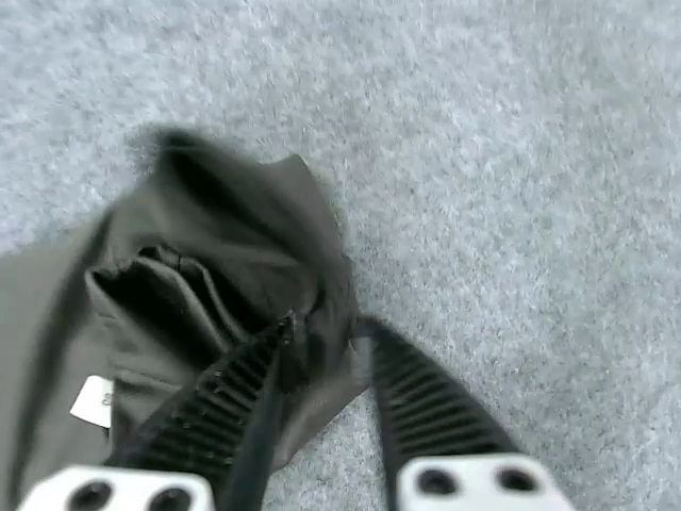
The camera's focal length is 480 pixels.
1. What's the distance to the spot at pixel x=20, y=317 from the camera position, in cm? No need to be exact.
20 centimeters
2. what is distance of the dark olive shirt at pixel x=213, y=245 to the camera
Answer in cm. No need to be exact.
20 centimeters
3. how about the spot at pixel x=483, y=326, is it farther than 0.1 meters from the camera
yes
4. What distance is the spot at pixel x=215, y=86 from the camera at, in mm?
251 millimeters
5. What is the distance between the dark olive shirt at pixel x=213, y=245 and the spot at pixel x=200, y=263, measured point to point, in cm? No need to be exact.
1 centimeter
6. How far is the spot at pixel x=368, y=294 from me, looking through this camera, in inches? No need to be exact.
10 inches
